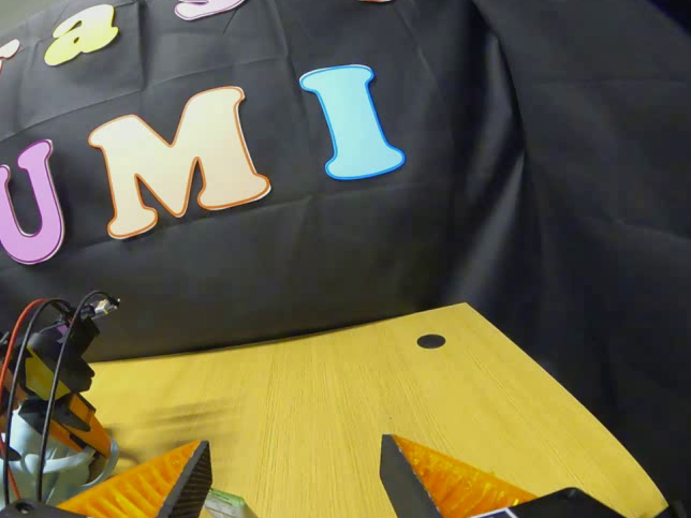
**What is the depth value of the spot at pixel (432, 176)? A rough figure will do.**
It's roughly 29 in from the lens.

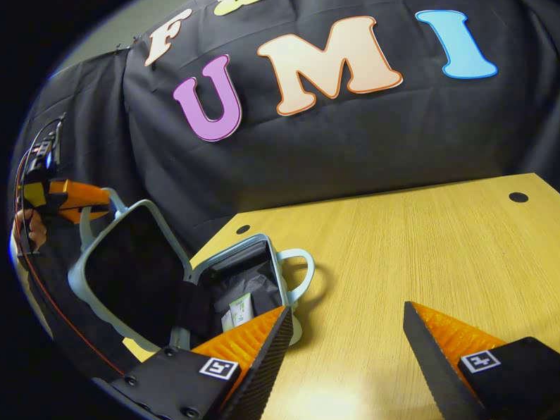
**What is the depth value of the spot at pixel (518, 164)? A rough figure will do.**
It's roughly 15 in from the lens.

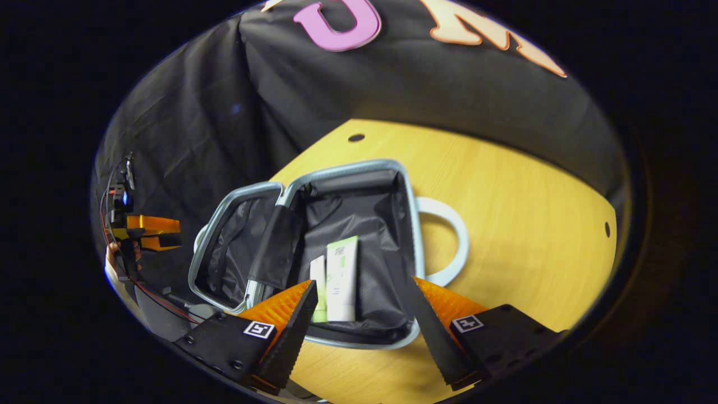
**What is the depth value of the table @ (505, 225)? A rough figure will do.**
It's roughly 10 in from the lens.

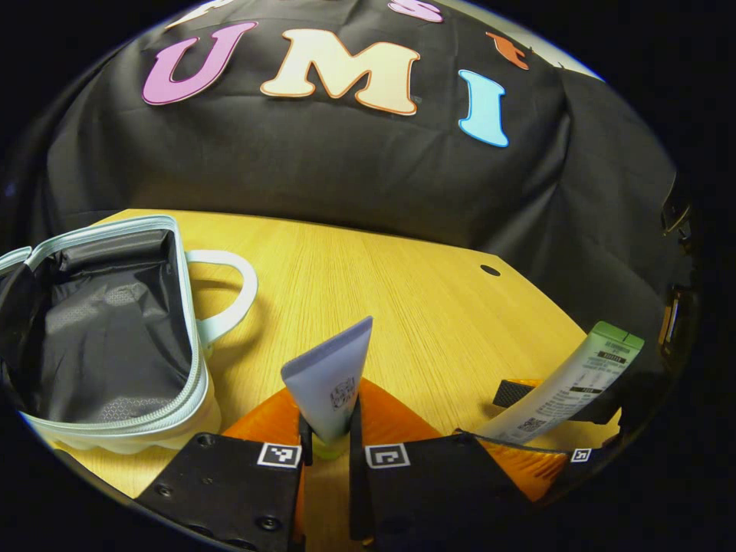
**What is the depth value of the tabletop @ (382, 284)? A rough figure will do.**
It's roughly 14 in from the lens.

